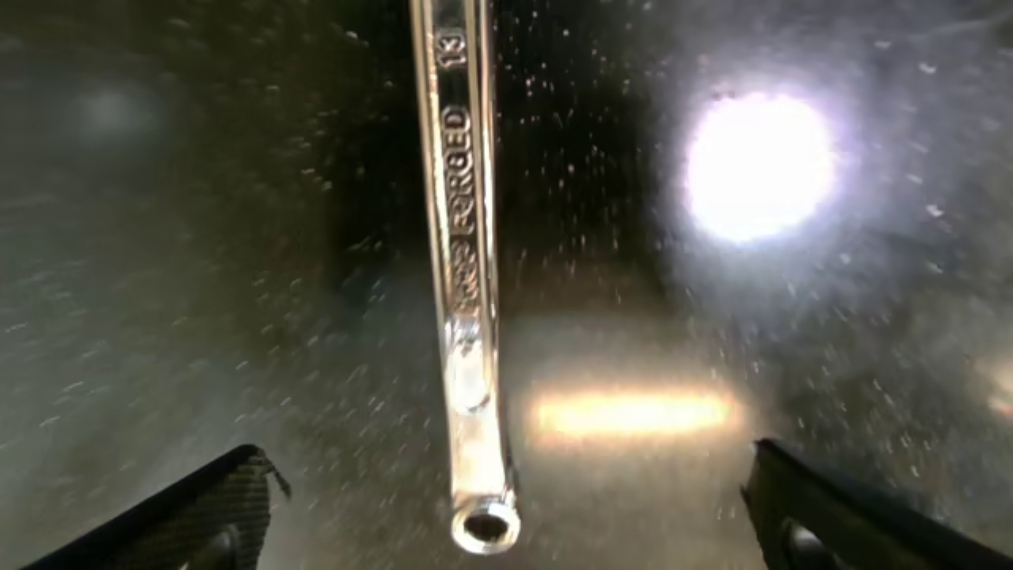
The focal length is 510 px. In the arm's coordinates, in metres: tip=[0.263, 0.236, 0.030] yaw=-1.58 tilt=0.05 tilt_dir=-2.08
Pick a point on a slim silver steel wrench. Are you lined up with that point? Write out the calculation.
Slim silver steel wrench: at (464, 285)
Where the gripper would land: (498, 394)
Offset right in the image ≈ -0.006 m
Offset up in the image ≈ 0.028 m
Image right, in the arm's axes = (cos(yaw), sin(yaw)) = (cos(-1.58), sin(-1.58)) = (-0.009, -1.000)
Image up, in the arm's axes = (-sin(yaw), cos(yaw)) = (1.000, -0.009)
Move = offset right × image right + offset up × image up = -0.006 × (-0.009, -1.000) + 0.028 × (1.000, -0.009) = (0.028, 0.006) m
Goal = tip + move = (0.263, 0.236) + (0.028, 0.006) = (0.291, 0.242) m
Length of the move = √(0.028² + 0.006²) = 0.029 m
Lined up (within 0.02 m)? 0.029 ≥ 0.02, so no
